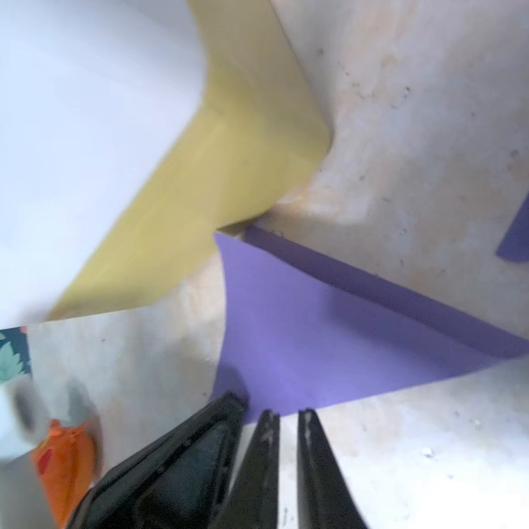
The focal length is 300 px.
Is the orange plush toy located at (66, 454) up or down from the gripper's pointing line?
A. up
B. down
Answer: B.
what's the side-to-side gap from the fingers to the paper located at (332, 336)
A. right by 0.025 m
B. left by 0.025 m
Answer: A.
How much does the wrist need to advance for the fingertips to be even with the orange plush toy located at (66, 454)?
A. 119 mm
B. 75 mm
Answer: A.
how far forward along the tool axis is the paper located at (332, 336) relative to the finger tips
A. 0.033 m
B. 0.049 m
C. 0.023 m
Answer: B.
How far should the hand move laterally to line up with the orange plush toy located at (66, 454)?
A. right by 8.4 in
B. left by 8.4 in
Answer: B.
